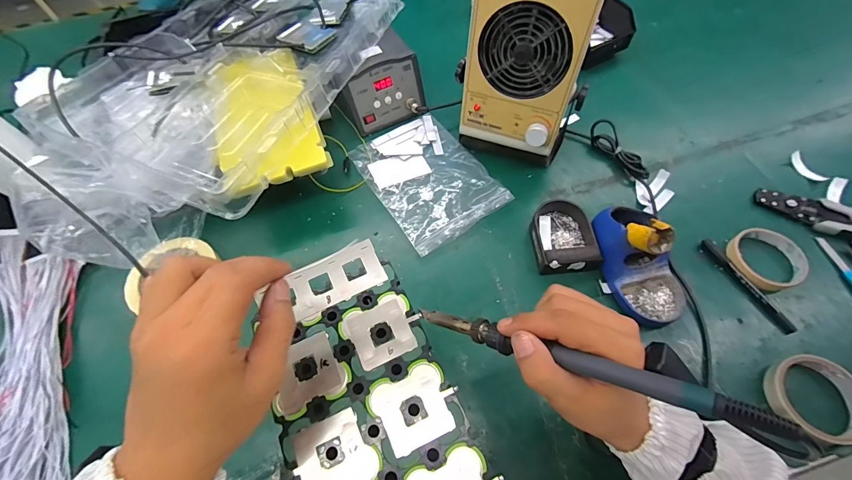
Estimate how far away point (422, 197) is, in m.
0.57
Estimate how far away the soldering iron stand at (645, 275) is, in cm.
45.9
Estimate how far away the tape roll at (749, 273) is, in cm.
48.5
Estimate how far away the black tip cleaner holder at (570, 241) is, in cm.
50.8
